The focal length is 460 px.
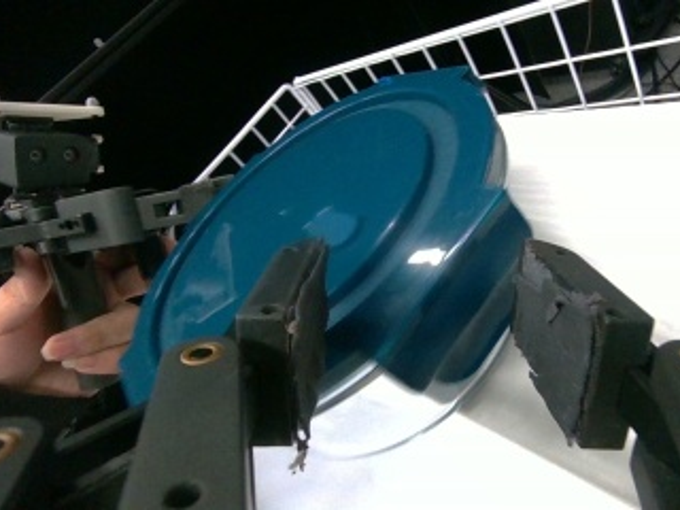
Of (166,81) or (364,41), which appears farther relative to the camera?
(364,41)

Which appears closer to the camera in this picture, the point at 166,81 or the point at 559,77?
the point at 166,81

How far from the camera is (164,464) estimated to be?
49 millimetres

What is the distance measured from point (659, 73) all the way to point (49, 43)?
167.1 centimetres

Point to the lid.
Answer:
(351, 200)

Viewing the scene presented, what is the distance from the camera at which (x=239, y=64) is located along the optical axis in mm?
1153

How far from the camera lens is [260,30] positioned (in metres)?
1.16

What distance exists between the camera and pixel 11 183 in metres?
0.26

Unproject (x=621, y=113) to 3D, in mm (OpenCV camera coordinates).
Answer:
(124, -62, 194)

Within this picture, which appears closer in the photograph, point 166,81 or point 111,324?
point 111,324

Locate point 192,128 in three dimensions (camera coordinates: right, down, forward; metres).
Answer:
(-0.350, -0.302, 1.131)

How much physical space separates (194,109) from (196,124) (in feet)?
0.11

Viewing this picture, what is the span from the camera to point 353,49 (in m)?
1.30

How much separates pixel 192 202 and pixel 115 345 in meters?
0.09

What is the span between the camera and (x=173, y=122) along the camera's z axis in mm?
1105

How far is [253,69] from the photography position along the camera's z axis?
1.17 meters

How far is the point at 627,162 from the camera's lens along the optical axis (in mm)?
176

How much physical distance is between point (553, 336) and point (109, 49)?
3.759 feet
